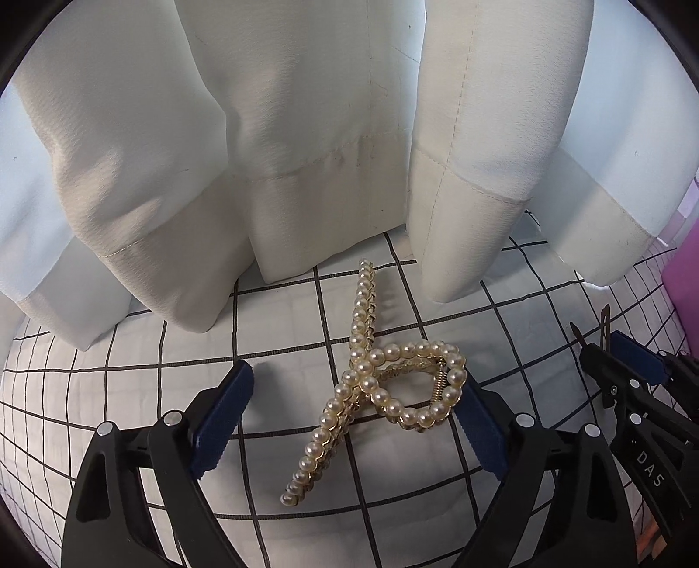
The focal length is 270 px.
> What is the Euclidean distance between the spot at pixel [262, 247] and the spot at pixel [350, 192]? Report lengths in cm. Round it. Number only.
5
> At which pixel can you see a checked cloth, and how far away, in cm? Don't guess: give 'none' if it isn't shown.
[130, 349], 12 cm
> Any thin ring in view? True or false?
False.
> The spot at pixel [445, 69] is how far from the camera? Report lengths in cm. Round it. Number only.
6
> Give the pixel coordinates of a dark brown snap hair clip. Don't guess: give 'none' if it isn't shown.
none
